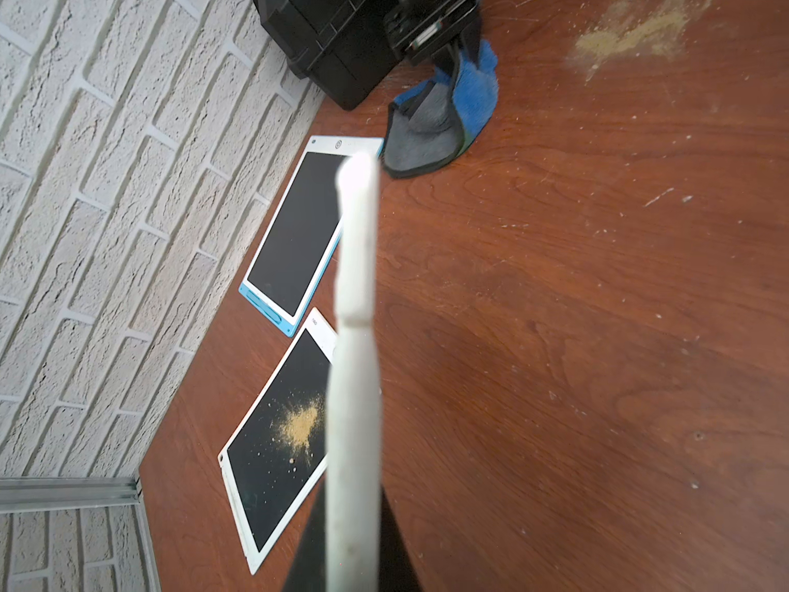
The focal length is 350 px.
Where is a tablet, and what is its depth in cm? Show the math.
Pixel: (300, 239)
Endpoints: (265, 315), (347, 137)
Size in pixels = √((347 − 265)² + (315 − 137)²) = 196 px
Real size ≈ 28.2 cm
Distance = focal length × real size ÷ size in pixels = 350 × 28.2 ÷ 196 = 50.4 cm
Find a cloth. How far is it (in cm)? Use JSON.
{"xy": [441, 112], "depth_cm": 39.9}
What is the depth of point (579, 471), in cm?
23.2
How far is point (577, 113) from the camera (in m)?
0.304
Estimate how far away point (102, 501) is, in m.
0.632
